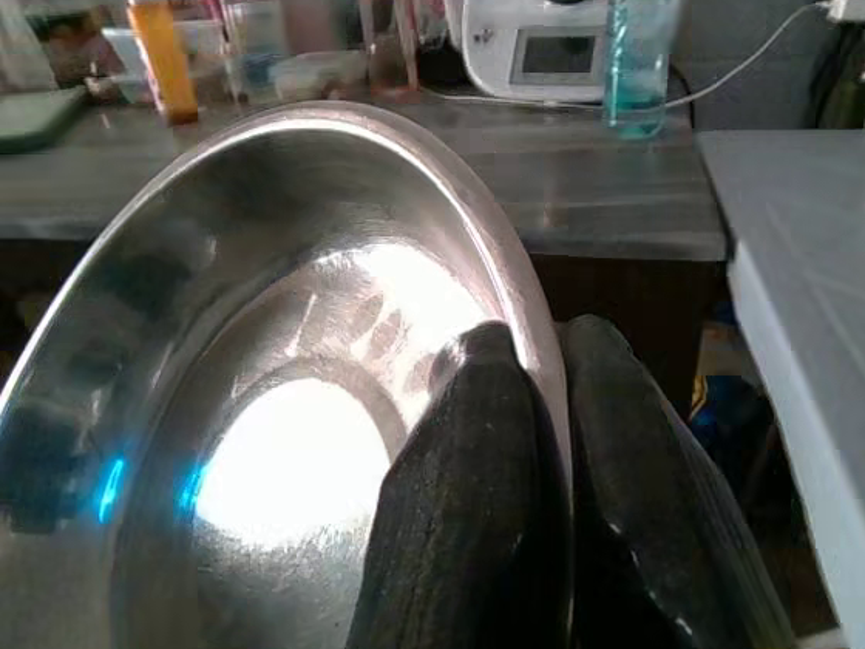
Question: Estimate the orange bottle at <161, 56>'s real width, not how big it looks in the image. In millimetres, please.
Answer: 51 millimeters

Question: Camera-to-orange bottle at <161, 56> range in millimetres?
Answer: 825 millimeters

